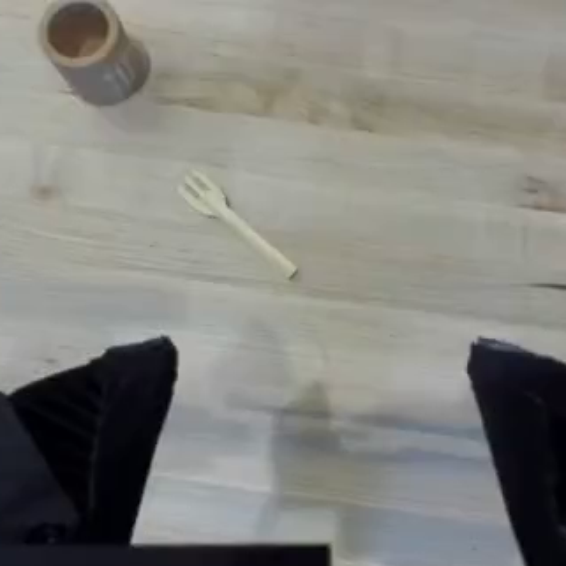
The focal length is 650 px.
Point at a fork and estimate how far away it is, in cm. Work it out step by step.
Location: (238, 223)
Opposite edges: (185, 177), (286, 278)
Size in pixels = √((286 - 185)² + (278 - 177)²) = 143 px
Real size ≈ 11.2 cm
Depth = focal length · real size / size in pixels = 650 · 11.2 / 143 = 50.9 cm
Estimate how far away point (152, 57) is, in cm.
51.7
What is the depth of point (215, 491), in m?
0.465
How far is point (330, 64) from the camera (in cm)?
51.7
